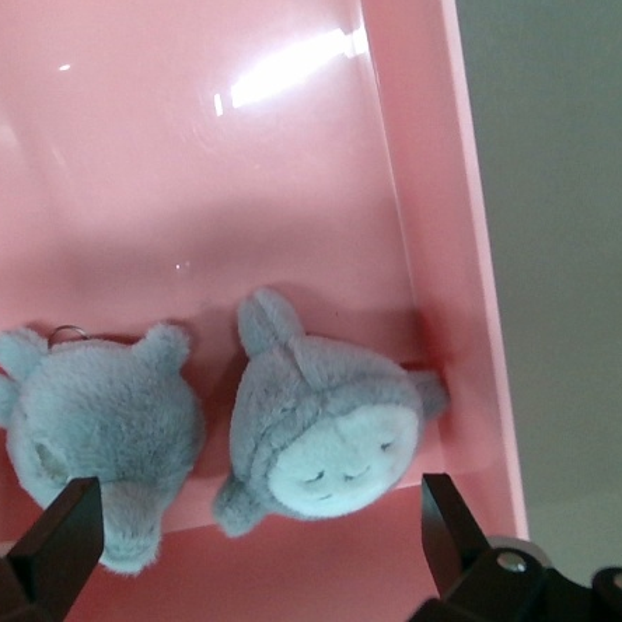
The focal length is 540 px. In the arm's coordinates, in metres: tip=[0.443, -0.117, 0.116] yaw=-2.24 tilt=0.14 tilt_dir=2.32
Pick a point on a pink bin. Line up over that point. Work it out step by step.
Pink bin: pixel (108, 142)
Going straight down, the gripper lands at: (272, 393)
Error right in the picture ~ -0.079 m
Error up in the picture ~ 0.102 m
Picture right, in the arm's axes = (cos(yaw), sin(yaw)) = (cos(-2.24), sin(-2.24)) = (-0.620, -0.784)
Picture up, in the arm's axes = (-sin(yaw), cos(yaw)) = (0.784, -0.620)
Move = error right * picture right + error up * picture up = -0.079 * (-0.620, -0.784) + 0.102 * (0.784, -0.620) = (0.129, -0.001) m
New position = tip + move = (0.443, -0.117) + (0.129, -0.001) = (0.572, -0.118) m
Length of the move = sqrt(0.129**2 + (-0.001)**2) = 0.129 m
Lined up to begin with (within 0.02 m)? 0.129 >= 0.02, so no
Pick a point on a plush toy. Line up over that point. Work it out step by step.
Plush toy: pixel (329, 418)
Going straight down, the gripper lands at: (272, 393)
Error right in the picture ~ 0.023 m
Error up in the picture ~ -0.008 m
Picture right, in the arm's axes = (cos(yaw), sin(yaw)) = (cos(-2.24), sin(-2.24)) = (-0.620, -0.784)
Picture up, in the arm's axes = (-sin(yaw), cos(yaw)) = (0.784, -0.620)
Move = error right * picture right + error up * picture up = 0.023 * (-0.620, -0.784) + (-0.008) * (0.784, -0.620) = (-0.021, -0.013) m
New position = tip + move = (0.443, -0.117) + (-0.021, -0.013) = (0.422, -0.130) m
Length of the move = sqrt((-0.021)**2 + (-0.013)**2) = 0.025 m
Lined up to begin with (within 0.02 m)? 0.025 >= 0.02, so no
